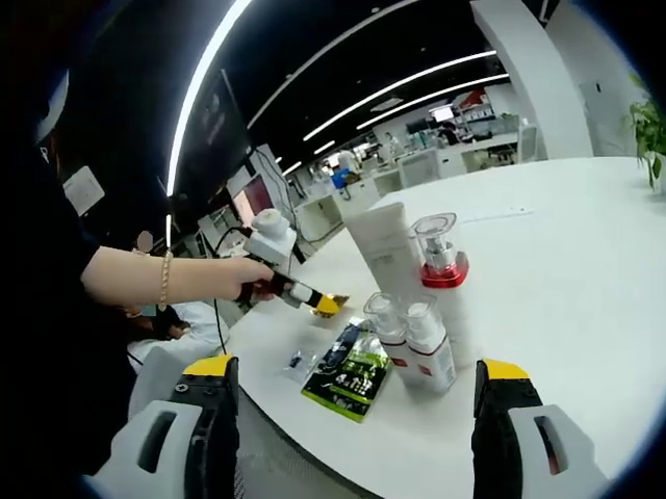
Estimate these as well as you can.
dist the green sachet at (351, 373) to the red collar at (441, 264): 0.19 meters
the tall white tube at (387, 250) or the green sachet at (351, 373) farther away: the green sachet
distance camera to the surface at (344, 303): 0.44 meters
closer one (the surface at (529, 319), the red collar at (441, 264)): the red collar at (441, 264)
more distant: the surface at (187, 322) or the surface at (321, 346): the surface at (187, 322)
camera range to the surface at (426, 221): 0.17 meters
range the surface at (529, 319) to the tall white tube at (387, 250): 0.21 meters
